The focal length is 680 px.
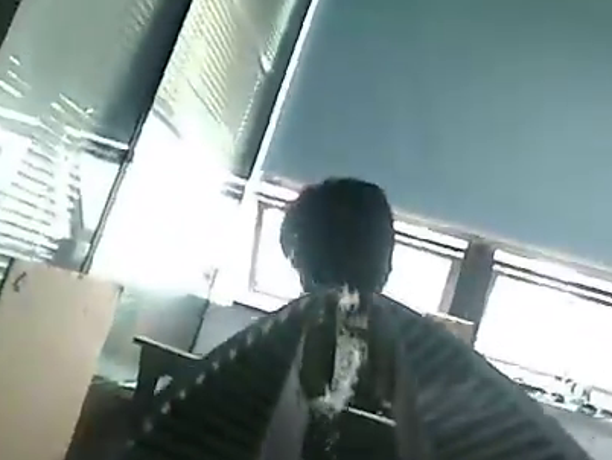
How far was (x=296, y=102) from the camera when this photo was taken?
2.67 meters

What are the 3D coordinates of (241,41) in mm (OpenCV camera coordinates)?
(-199, -582, 2137)

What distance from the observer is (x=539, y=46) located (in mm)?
2554

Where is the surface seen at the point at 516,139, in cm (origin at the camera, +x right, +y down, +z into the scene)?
(79.9, -34.4, 252.9)

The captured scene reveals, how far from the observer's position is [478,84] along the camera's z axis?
257.6cm

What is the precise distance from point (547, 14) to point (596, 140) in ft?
1.76

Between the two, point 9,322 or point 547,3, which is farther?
point 547,3

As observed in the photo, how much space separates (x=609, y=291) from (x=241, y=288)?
1.38 metres

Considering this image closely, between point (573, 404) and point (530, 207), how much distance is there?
743 millimetres

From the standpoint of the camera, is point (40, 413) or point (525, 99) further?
point (525, 99)

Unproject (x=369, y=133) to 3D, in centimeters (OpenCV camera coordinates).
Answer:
(24.2, -37.3, 262.1)

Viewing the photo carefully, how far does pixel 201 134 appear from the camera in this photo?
204.3 cm

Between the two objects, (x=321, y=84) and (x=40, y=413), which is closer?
(x=40, y=413)

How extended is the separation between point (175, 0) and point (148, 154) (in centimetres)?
39.1

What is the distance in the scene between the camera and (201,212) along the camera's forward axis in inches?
85.48

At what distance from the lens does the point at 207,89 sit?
2004 millimetres

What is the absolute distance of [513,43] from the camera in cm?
257.2

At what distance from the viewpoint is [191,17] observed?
1.82 metres

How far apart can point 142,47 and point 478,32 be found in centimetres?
145.7

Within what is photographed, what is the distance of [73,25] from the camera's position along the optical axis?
1.42 metres

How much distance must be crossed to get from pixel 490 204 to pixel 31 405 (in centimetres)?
165.1
